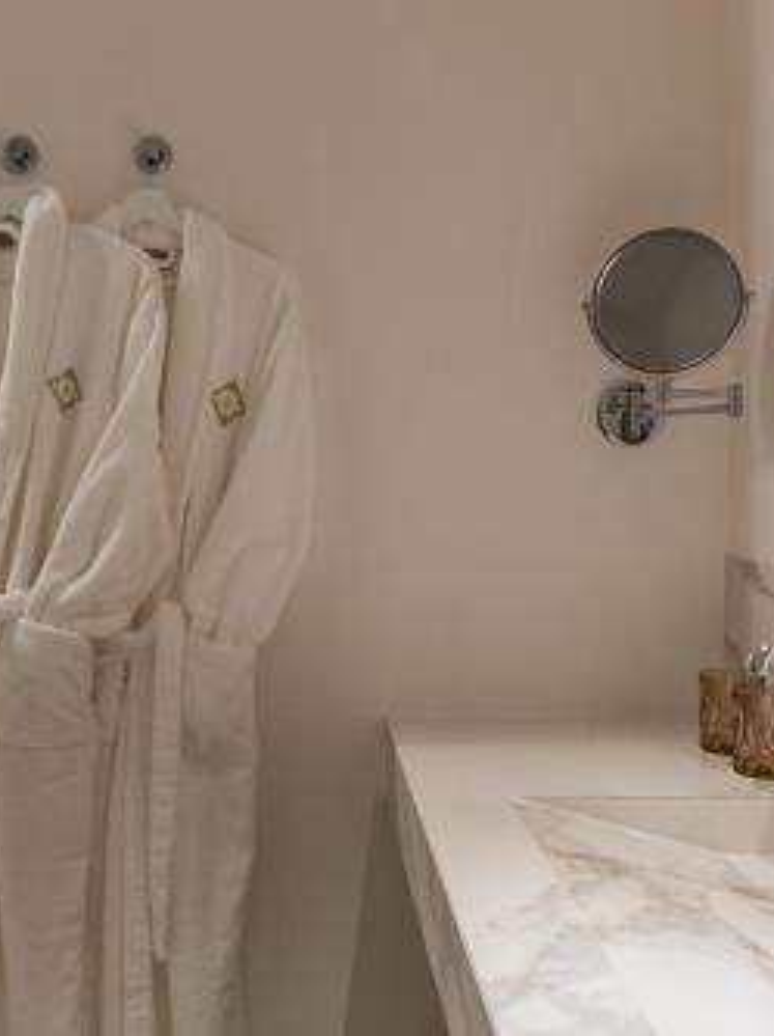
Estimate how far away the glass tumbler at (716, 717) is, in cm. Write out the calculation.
Edges: (718, 667), (718, 755)
True span ≈ 10.9 cm
Span in the image = 755 − 667 = 88 px
Focal length ≈ 1180 px
Distance from the camera = focal length × true span ÷ span in the image = 1180 × 10.9 ÷ 88 = 146.2 cm
